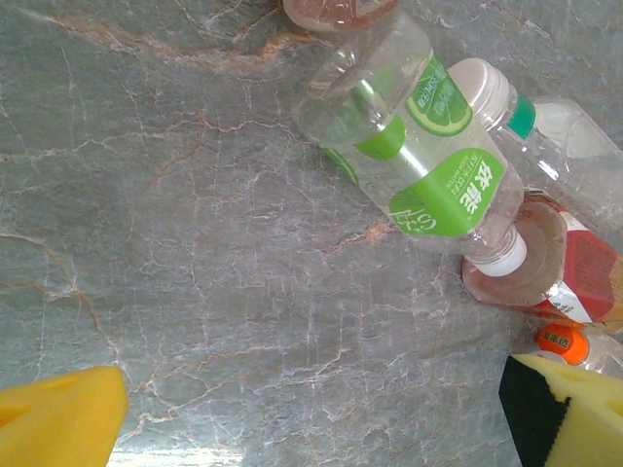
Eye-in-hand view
### In a mirrored copy of this image, which would be further left, the brown bottle at (x=314, y=15) or the white cap at (x=483, y=85)?
a. the white cap b. the brown bottle
a.

### Once the image is turned upside down by a half-turn rotation, is the brown bottle at (x=314, y=15) on the left or right of the white cap at (x=483, y=85)?
a. right b. left
a.

